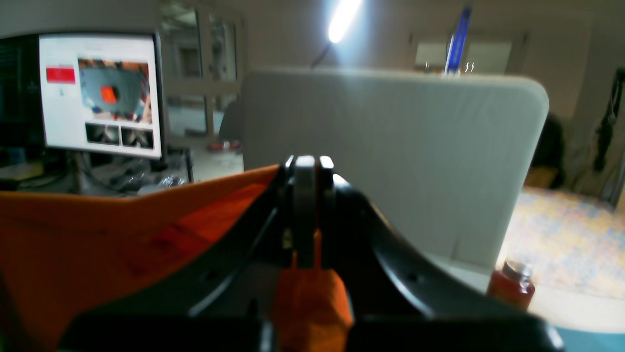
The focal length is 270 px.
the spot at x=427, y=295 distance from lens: 5 centimetres
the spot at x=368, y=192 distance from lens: 77 centimetres
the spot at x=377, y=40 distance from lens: 222 centimetres
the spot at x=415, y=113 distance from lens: 67 centimetres
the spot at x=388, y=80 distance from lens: 66 centimetres
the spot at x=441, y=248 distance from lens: 76 centimetres
